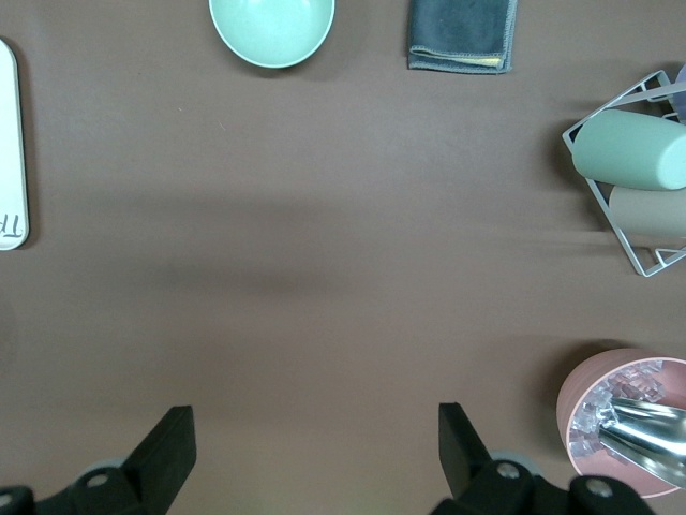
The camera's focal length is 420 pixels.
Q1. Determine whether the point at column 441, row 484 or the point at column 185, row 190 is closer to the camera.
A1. point at column 185, row 190

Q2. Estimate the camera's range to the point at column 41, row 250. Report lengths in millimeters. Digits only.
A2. 560

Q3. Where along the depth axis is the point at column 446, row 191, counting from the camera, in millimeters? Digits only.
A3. 538

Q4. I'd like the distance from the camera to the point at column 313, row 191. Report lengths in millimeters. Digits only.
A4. 540

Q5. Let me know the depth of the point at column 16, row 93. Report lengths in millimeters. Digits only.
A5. 510

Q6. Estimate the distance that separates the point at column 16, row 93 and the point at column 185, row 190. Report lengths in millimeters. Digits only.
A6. 232

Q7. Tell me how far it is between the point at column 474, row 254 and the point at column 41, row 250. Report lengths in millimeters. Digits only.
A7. 588

